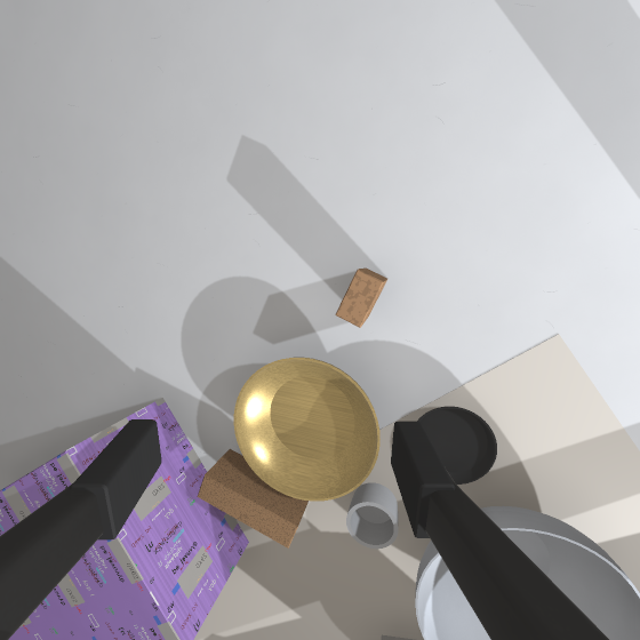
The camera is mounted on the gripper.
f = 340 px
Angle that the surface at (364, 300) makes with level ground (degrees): 0
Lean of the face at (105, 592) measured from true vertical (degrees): 90
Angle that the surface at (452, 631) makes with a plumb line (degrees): 27
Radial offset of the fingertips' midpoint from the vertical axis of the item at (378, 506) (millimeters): 154
